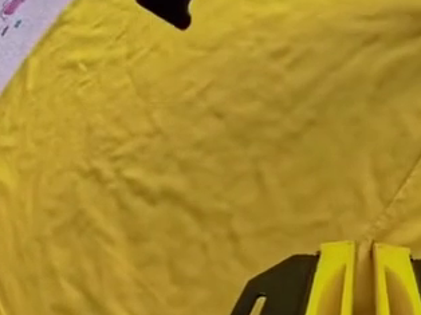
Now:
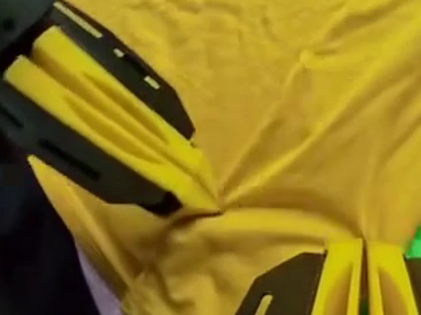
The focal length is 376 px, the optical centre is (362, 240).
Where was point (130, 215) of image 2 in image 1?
out of view
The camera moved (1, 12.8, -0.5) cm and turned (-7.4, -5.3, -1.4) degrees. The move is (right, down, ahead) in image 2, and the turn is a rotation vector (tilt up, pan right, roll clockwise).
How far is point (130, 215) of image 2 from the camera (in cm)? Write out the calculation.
In image 1: out of view, so can't triangulate
Estimated depth ≈ 26.6 cm
